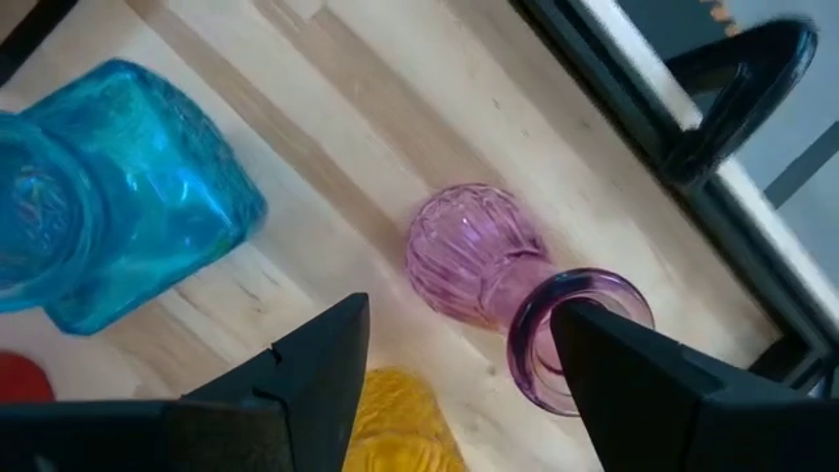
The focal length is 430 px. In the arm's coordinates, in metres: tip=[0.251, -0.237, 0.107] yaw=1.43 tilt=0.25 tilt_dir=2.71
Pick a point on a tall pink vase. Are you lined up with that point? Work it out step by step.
Tall pink vase: pixel (472, 256)
Going straight down, the gripper lands at: (436, 249)
Gap right in the picture ≈ 0.016 m
Gap up in the picture ≈ -0.002 m
Picture right, in the arm's axes = (cos(yaw), sin(yaw)) = (cos(1.43), sin(1.43)) = (0.140, 0.990)
Picture up, in the arm's axes = (-sin(yaw), cos(yaw)) = (-0.990, 0.140)
Move = gap right * picture right + gap up * picture up = 0.016 * (0.140, 0.990) + (-0.002) * (-0.990, 0.140) = (0.004, 0.016) m
New position = tip + move = (0.251, -0.237) + (0.004, 0.016) = (0.255, -0.221) m
Distance to move = sqrt(0.004^2 + 0.016^2) = 0.016 m
Lined up (within 0.02 m)? 0.016 < 0.02, so yes
